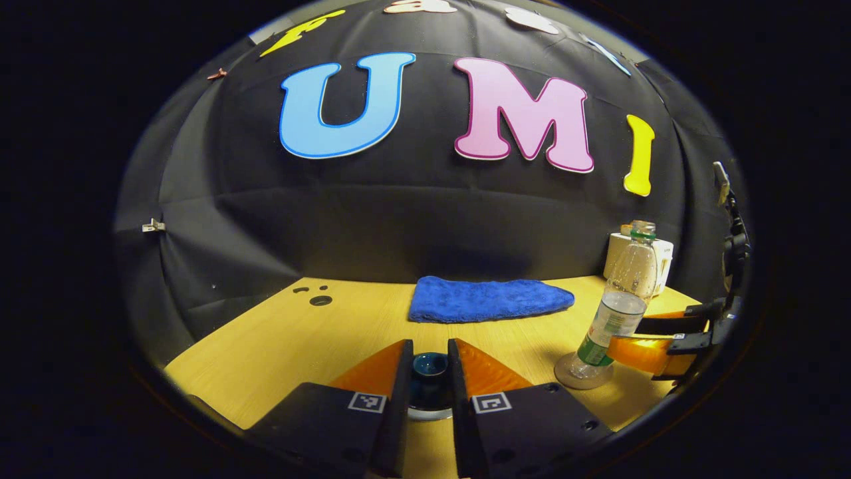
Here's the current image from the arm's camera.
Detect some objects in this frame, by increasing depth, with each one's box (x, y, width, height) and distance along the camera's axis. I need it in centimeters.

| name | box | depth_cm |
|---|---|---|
| pink letter M | [455, 58, 139, 115] | 32.4 |
| blue letter U | [280, 53, 136, 106] | 34.6 |
| blue towel | [409, 276, 165, 47] | 43.1 |

